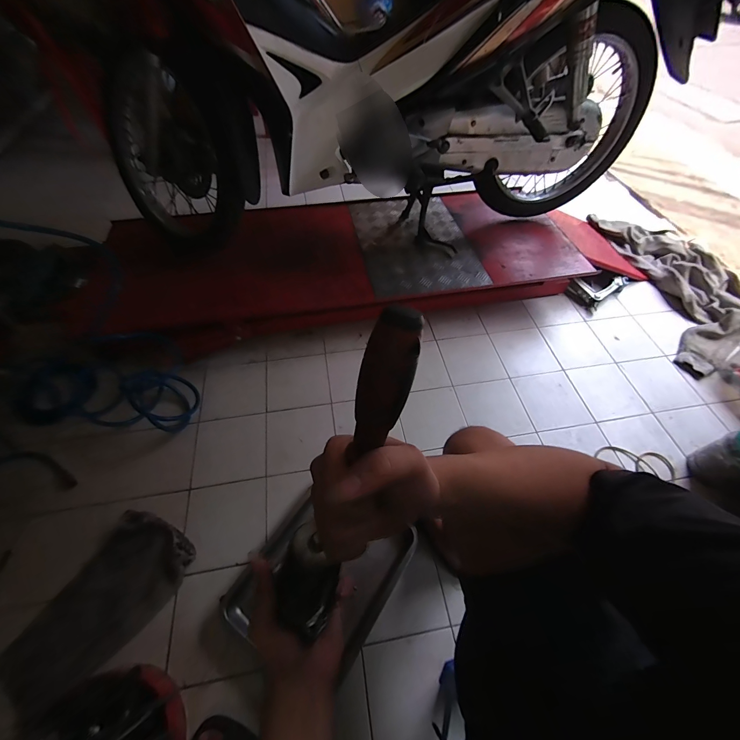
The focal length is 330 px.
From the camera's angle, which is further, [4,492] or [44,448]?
[44,448]

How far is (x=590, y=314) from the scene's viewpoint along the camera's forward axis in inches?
49.41

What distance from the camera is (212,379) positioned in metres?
1.05

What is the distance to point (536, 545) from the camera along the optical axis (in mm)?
364

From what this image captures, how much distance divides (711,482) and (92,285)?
1.93 meters

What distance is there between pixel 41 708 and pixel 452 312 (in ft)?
4.50

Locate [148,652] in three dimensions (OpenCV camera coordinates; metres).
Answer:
(-0.441, 0.563, 0.659)

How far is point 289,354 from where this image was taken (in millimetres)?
1128

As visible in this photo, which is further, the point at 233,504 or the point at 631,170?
the point at 631,170

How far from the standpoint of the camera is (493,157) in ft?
3.31

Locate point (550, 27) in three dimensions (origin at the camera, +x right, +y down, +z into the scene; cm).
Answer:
(43.3, -82.1, 79.2)

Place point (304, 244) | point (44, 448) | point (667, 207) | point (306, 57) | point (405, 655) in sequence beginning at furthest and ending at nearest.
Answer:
point (667, 207), point (304, 244), point (44, 448), point (306, 57), point (405, 655)

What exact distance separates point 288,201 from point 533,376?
4.952 ft

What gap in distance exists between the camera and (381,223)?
4.193ft

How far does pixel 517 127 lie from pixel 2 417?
165.9 cm

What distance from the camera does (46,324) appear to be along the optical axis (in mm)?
924

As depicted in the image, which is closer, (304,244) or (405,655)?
(405,655)

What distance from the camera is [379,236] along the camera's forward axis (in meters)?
1.24

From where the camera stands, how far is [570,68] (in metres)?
0.87

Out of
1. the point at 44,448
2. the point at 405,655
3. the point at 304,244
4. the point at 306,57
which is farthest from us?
the point at 304,244

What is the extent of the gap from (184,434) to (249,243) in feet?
2.12

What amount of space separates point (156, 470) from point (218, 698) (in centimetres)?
52.6

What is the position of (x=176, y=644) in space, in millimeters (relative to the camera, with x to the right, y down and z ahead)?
(-399, 565, 682)
